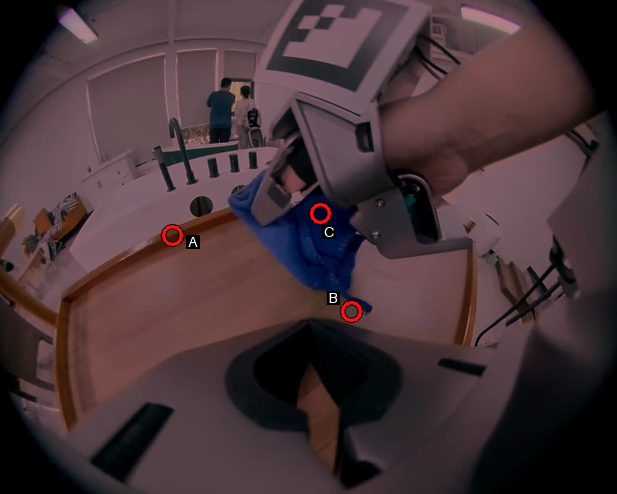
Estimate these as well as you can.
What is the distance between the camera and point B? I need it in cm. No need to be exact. Its depth is about 12 cm.
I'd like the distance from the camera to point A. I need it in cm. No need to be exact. 13 cm from the camera.
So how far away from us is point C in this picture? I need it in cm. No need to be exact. The camera is 14 cm from point C.
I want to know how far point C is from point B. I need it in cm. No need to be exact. They're about 9 cm apart.
